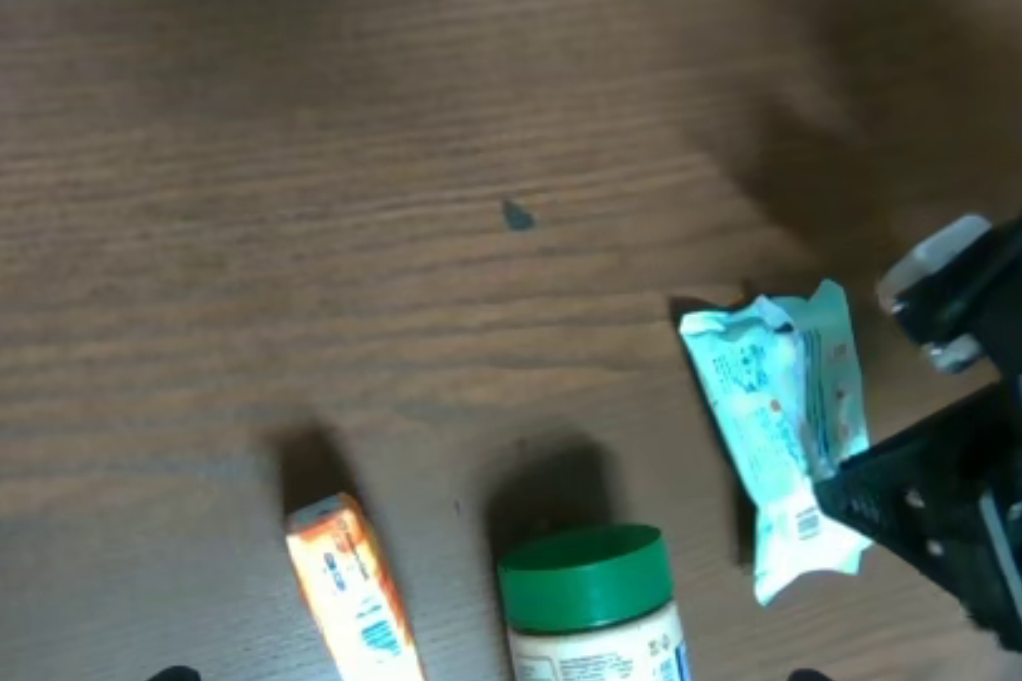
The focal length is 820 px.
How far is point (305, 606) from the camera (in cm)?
32.4
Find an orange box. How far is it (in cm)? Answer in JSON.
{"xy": [340, 564], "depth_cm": 27.6}
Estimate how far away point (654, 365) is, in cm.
36.4
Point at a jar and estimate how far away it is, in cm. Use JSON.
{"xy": [586, 579], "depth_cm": 29.0}
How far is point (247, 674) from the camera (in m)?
0.32
